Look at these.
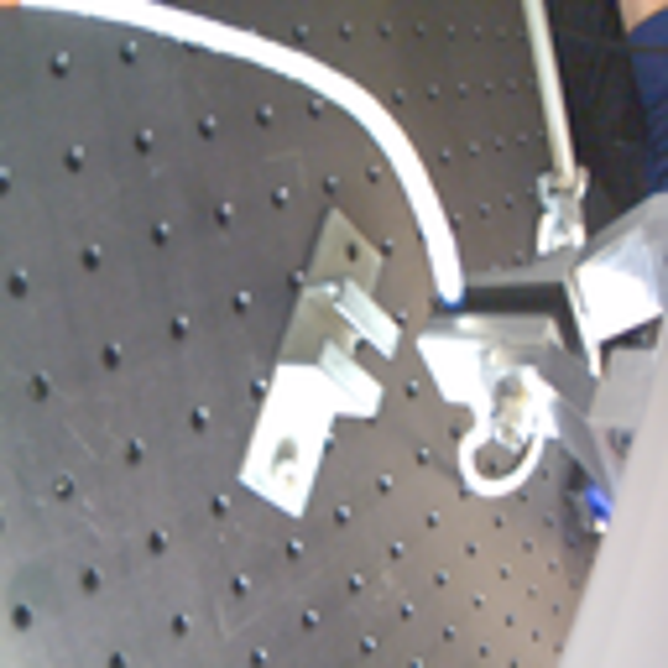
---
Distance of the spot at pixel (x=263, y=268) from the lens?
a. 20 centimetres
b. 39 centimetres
a
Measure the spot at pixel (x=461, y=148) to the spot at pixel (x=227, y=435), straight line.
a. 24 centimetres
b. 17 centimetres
b
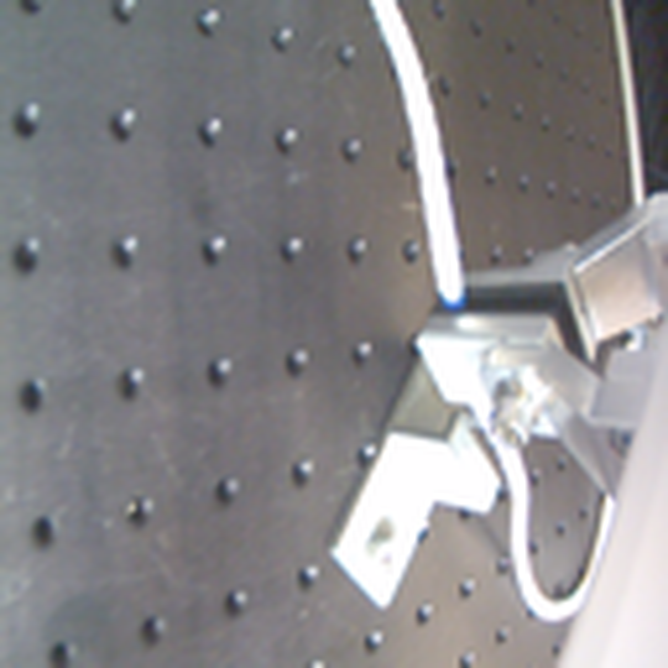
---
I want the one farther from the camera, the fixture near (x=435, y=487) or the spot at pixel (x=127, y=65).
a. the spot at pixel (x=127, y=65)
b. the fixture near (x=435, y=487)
b
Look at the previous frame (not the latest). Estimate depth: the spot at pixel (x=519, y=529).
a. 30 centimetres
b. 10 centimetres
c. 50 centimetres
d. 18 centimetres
a
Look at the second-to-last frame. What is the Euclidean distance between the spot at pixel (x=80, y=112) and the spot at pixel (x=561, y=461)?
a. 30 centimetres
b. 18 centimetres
a
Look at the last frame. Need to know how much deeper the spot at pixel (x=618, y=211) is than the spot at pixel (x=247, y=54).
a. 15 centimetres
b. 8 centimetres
a
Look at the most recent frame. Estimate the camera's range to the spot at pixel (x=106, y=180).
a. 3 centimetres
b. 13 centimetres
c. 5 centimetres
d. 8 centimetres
b
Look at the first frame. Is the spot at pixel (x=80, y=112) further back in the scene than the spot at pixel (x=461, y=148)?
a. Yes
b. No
b
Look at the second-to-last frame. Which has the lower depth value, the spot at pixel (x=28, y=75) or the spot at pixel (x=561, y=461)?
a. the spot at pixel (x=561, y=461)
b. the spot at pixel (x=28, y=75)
b
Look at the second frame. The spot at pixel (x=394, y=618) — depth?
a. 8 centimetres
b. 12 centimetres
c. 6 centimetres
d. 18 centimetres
d
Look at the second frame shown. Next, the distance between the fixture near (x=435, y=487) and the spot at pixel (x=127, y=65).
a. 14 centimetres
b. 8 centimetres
a
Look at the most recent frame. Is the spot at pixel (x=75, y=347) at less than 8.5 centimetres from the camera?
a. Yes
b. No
b
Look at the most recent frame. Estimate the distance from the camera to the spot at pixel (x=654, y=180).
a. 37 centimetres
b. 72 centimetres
a
